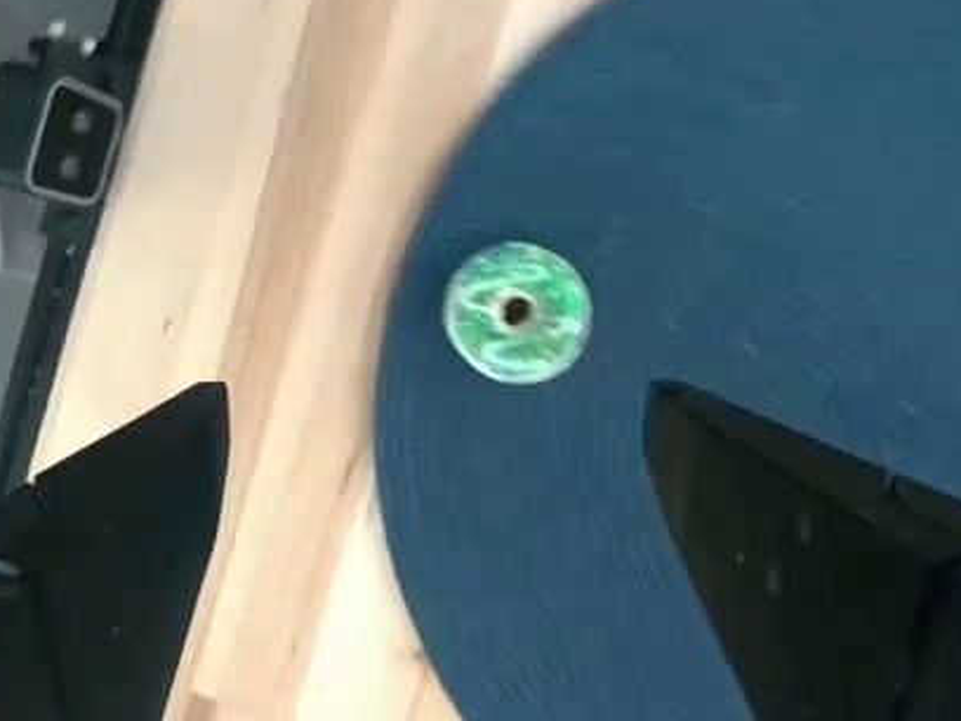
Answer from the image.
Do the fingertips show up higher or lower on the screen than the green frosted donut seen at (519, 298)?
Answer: lower
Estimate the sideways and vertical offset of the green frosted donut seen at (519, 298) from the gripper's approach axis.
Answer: right: 3.9 cm, down: 4.4 cm
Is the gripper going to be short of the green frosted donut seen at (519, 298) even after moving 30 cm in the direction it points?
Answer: no
